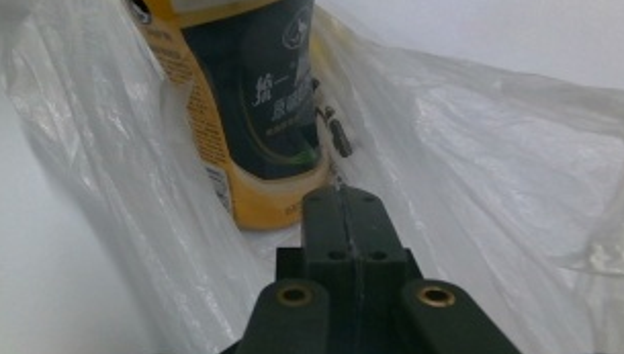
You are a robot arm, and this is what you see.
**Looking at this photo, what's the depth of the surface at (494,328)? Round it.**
6 centimetres.

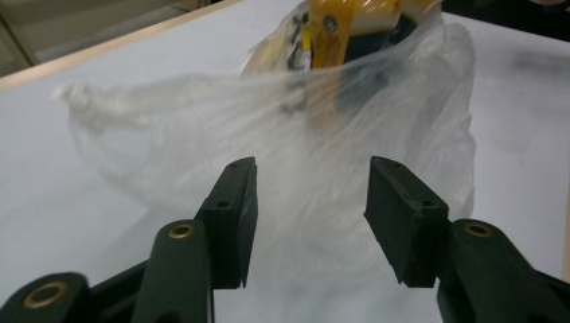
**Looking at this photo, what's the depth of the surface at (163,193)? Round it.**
23 centimetres.

